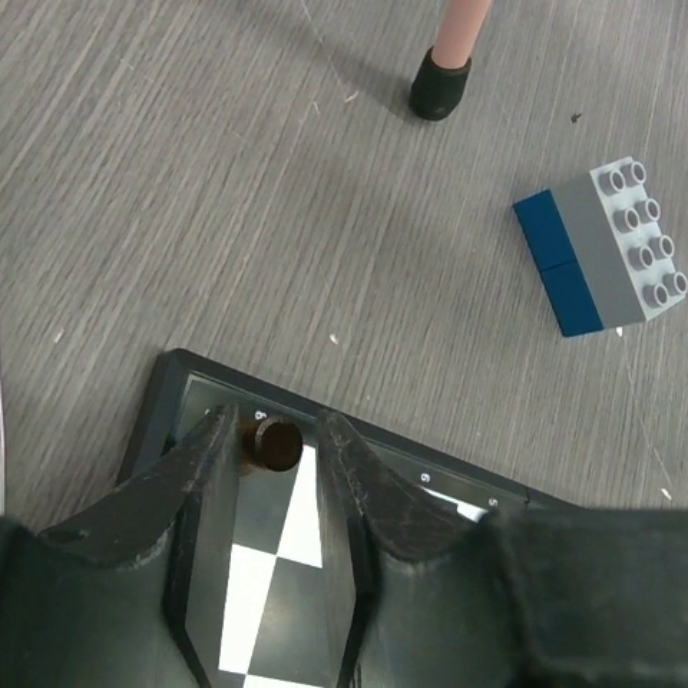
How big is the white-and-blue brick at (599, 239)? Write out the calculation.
True size ≈ 6.3 cm
Opposite edges: (575, 178), (632, 323)
Apparent size = √((632 - 575)² + (323 - 178)²) = 156 px
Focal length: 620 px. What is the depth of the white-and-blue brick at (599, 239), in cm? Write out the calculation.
Distance from the camera = focal length · true size / apparent size = 620 · 6.3 / 156 = 25.0 cm
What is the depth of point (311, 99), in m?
0.230
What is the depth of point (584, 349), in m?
0.281
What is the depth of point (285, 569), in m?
0.177
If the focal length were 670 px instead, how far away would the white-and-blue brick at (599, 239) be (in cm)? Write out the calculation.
Distance from the camera = focal length · true size / apparent size = 670 · 6.3 / 156 = 27.1 cm
